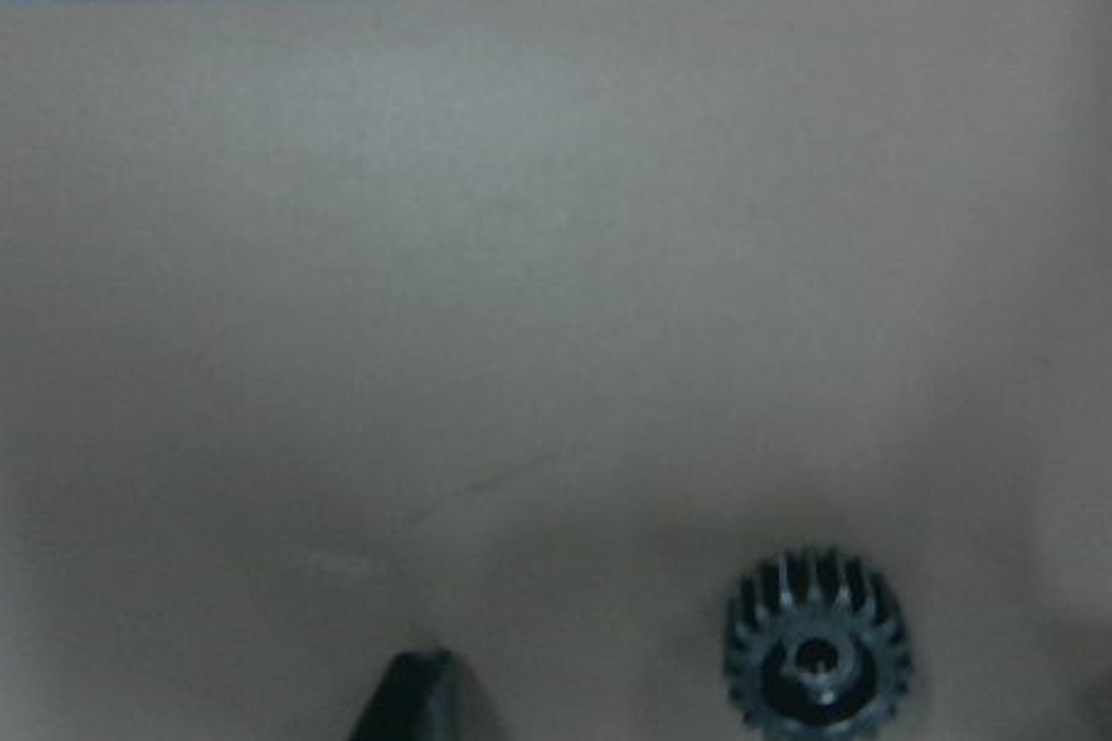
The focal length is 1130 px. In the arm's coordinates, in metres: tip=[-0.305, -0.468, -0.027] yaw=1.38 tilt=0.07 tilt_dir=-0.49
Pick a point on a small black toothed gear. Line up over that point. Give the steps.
Small black toothed gear: at (819, 657)
Going straight down, the gripper lands at: (790, 670)
Gap right in the image ≈ 0.002 m
Gap up in the image ≈ 0.015 m
Image right, in the arm's axes = (cos(yaw), sin(yaw)) = (cos(1.38), sin(1.38)) = (0.190, 0.982)
Image up, in the arm's axes = (-sin(yaw), cos(yaw)) = (-0.982, 0.190)
Move = gap right * image right + gap up * image up = 0.002 * (0.190, 0.982) + 0.015 * (-0.982, 0.190) = (-0.014, 0.005) m
New position = tip + move = (-0.305, -0.468) + (-0.014, 0.005) = (-0.319, -0.463) m
Distance to move = sqrt((-0.014)^2 + 0.005^2) = 0.015 m
Lined up before the move (within 0.02 m)? 0.015 < 0.02, so yes
